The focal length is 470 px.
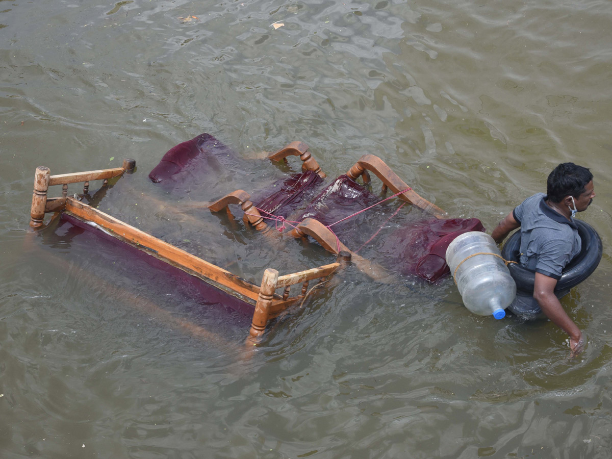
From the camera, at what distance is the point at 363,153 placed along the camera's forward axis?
596cm

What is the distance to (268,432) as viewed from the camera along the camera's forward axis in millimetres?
3320

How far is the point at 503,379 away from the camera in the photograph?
3584 mm

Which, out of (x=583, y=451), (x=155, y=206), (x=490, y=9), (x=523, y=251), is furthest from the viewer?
(x=490, y=9)

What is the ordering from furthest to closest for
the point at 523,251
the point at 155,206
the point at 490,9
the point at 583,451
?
the point at 490,9
the point at 155,206
the point at 523,251
the point at 583,451

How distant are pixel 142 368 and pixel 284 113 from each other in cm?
404

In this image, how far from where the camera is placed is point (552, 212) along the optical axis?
3.51 meters

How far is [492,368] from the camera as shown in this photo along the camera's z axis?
3664 mm

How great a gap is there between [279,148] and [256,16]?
3.26 meters

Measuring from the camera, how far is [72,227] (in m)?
4.67

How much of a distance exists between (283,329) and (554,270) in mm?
2122

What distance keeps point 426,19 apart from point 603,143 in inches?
135

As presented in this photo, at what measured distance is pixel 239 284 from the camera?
12.3 feet

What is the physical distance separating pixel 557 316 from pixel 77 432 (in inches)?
141

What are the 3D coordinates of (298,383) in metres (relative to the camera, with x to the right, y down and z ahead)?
(-0.06, 1.19, 3.62)

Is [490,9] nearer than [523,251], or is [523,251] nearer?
[523,251]

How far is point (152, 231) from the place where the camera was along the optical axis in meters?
4.77

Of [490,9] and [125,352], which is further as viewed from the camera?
[490,9]

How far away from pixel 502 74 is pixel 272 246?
4.60 m

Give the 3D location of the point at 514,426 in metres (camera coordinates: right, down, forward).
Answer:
(1.46, 1.37, 3.26)

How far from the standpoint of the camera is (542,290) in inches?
135

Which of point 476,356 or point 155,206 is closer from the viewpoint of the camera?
point 476,356

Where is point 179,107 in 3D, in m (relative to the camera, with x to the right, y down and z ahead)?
(-1.81, -1.74, 6.70)
